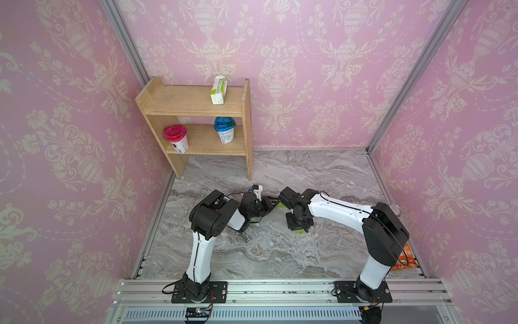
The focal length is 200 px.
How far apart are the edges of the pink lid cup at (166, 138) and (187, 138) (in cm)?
8.5
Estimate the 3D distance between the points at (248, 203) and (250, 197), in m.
0.032
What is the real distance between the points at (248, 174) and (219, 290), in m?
0.522
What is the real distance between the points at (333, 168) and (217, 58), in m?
0.810
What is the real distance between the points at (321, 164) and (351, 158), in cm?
18.4
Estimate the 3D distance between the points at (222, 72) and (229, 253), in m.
0.796
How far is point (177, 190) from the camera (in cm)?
104.8
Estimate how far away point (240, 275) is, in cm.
79.7
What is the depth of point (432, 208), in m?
0.815
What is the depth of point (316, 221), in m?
0.934
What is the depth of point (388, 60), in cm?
85.2
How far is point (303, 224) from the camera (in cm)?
78.0
